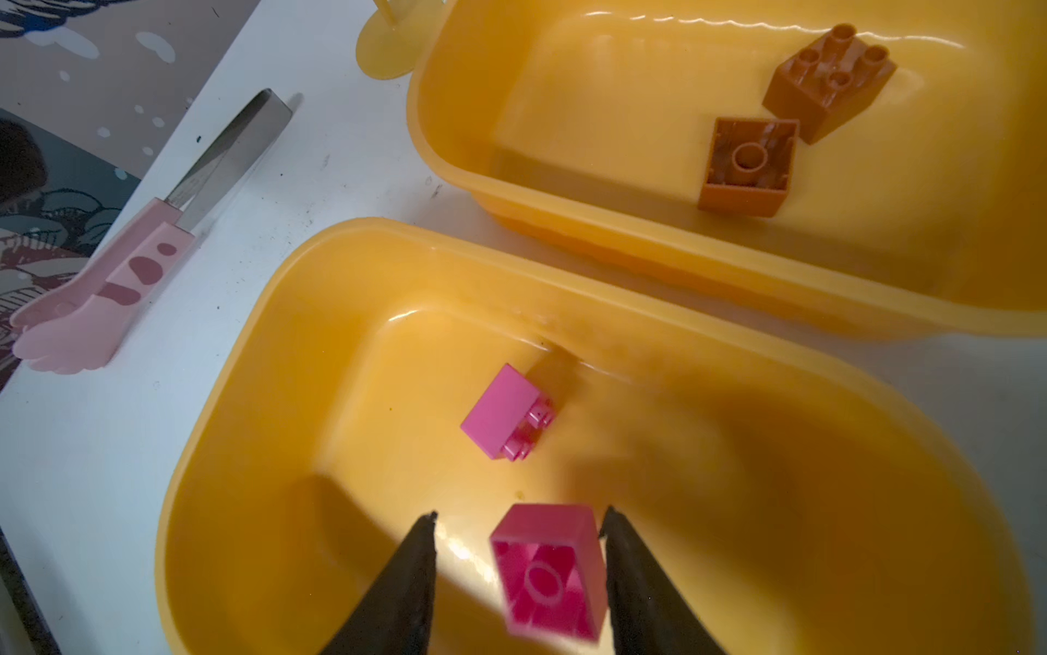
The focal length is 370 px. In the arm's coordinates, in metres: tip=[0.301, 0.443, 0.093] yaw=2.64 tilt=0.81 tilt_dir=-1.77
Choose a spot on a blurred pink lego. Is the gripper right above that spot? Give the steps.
Blurred pink lego: pixel (547, 569)
Going straight down, the gripper lands at: (548, 515)
Gap right in the image ≈ -0.001 m
Gap up in the image ≈ -0.015 m
Image right, in the arm's axes = (cos(yaw), sin(yaw)) = (cos(2.64), sin(2.64)) = (-0.877, 0.481)
Image up, in the arm's axes = (-sin(yaw), cos(yaw)) = (-0.481, -0.877)
Move = gap right × image right + gap up × image up = -0.001 × (-0.877, 0.481) + (-0.015) × (-0.481, -0.877) = (0.008, 0.013) m
New position = tip + move = (0.301, 0.443) + (0.008, 0.013) = (0.309, 0.456) m
Length of the move = √(0.008² + 0.013²) = 0.015 m
Lined up (within 0.02 m)? 0.015 < 0.02, so yes
